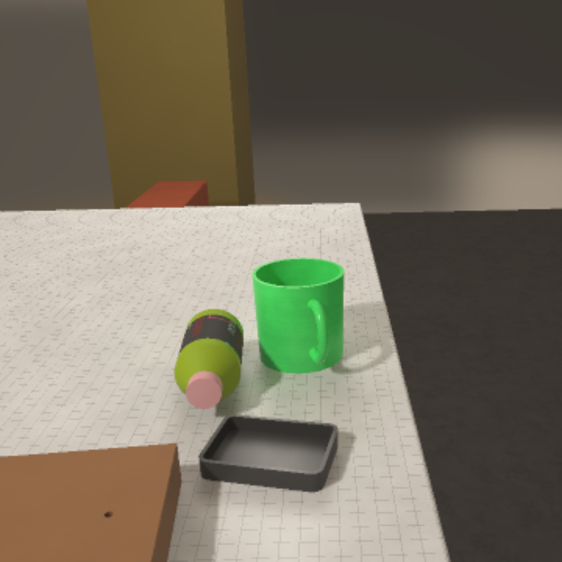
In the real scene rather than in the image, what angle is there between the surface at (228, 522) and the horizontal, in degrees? roughly 0 deg
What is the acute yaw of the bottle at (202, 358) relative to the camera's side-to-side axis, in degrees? roughly 89 deg
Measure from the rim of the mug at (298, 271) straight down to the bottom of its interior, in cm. roughly 8.9 cm
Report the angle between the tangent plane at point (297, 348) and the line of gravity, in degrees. roughly 2 deg
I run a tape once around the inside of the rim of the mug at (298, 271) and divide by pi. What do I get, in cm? roughly 8.7 cm
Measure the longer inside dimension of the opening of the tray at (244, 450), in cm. roughly 9.1 cm
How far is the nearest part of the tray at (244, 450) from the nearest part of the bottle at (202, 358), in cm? roughly 1.8 cm
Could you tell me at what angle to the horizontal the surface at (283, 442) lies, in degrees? roughly 1 deg
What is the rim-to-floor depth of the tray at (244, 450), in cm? roughly 1.3 cm
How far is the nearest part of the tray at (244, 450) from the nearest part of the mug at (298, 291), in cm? roughly 8.5 cm
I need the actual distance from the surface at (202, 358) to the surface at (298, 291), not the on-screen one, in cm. roughly 11.2 cm
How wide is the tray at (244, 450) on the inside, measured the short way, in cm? roughly 6.2 cm
